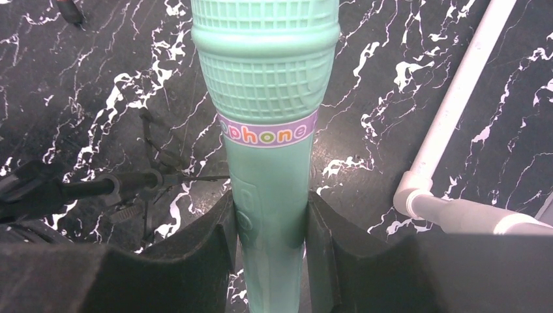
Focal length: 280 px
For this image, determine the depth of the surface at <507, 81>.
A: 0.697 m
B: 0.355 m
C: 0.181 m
B: 0.355 m
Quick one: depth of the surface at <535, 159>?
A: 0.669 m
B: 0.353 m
B: 0.353 m
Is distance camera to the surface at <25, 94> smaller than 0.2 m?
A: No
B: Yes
A: No
